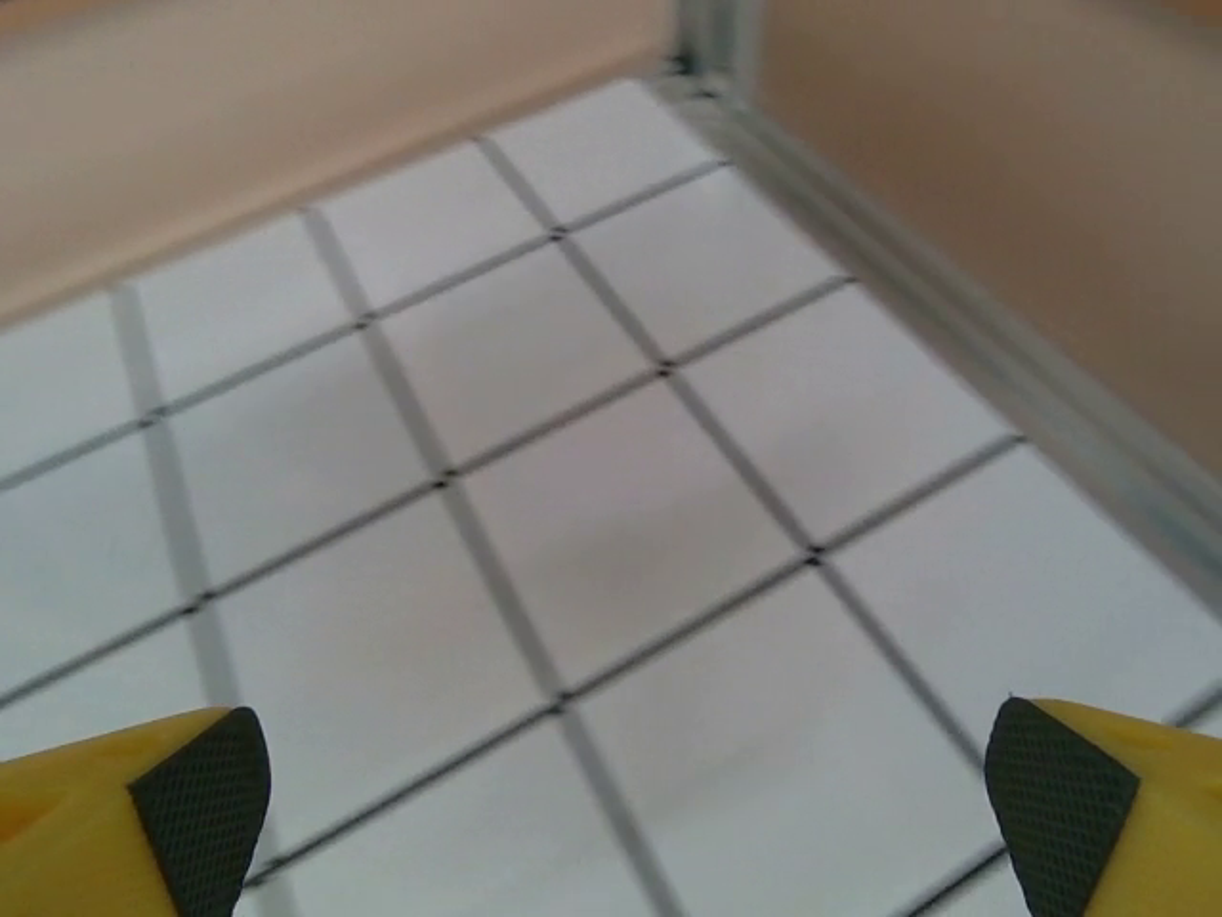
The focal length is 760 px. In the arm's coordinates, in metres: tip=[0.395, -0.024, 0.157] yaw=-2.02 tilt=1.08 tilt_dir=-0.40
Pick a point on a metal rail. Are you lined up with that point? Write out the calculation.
Metal rail: at (955, 344)
Where the gripper would land, going straight down: (682, 884)
Offset right in the image ≈ 0.125 m
Offset up in the image ≈ 0.192 m
Image right, in the arm's axes = (cos(yaw), sin(yaw)) = (cos(-2.02), sin(-2.02)) = (-0.434, -0.901)
Image up, in the arm's axes = (-sin(yaw), cos(yaw)) = (0.901, -0.434)
Move = offset right × image right + offset up × image up = 0.125 × (-0.434, -0.901) + 0.192 × (0.901, -0.434) = (0.119, -0.196) m
Goal = tip + move = (0.395, -0.024) + (0.119, -0.196) = (0.514, -0.220) m
Length of the move = √(0.119² + (-0.196)²) = 0.229 m
Lined up (within 0.02 m)? 0.229 ≥ 0.02, so no
